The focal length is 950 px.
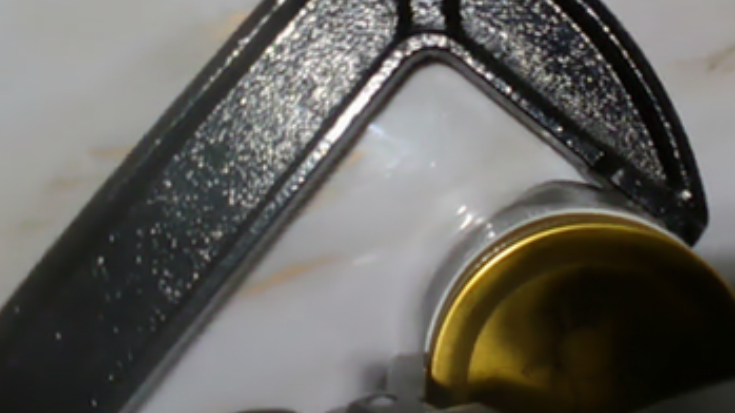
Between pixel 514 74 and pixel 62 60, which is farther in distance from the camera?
pixel 62 60

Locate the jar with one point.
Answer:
(525, 218)

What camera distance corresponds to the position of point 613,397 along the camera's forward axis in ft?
0.674

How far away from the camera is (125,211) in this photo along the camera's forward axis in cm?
28.2

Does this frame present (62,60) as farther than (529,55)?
Yes

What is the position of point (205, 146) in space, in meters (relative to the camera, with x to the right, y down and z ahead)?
(-0.047, -0.018, 0.280)

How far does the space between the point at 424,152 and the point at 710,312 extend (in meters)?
0.110

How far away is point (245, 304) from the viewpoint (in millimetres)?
292

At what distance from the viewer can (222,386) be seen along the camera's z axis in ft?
0.963

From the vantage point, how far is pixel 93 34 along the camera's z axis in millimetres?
294

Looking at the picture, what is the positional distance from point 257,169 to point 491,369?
0.104 metres

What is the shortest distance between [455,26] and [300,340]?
0.105 metres

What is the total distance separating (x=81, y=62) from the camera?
0.965 feet

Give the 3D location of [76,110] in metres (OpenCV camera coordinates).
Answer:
(-0.088, -0.029, 0.295)

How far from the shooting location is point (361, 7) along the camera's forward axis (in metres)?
0.276

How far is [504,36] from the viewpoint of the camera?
0.897 ft

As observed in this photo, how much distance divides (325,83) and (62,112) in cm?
8.2
